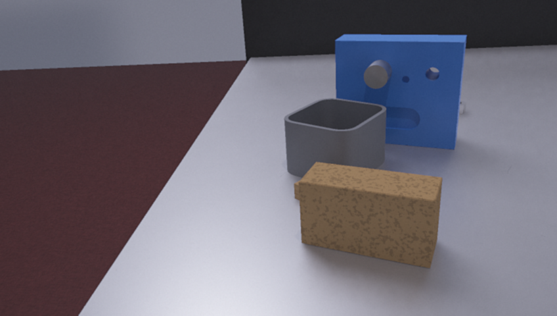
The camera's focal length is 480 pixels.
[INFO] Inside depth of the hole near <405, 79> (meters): 0.004 metres
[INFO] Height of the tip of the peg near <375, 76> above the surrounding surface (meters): 0.027 metres
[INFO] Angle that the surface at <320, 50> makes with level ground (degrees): 90°
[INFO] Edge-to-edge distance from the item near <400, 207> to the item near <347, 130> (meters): 0.070 metres
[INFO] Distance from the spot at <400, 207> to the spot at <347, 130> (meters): 0.138 metres
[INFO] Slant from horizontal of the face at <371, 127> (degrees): 90°
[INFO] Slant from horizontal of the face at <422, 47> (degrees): 90°
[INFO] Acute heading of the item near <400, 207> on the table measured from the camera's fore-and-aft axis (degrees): 64°
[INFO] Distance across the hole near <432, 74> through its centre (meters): 0.016 metres
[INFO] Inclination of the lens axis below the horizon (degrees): 23°
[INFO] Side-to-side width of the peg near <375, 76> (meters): 0.028 metres
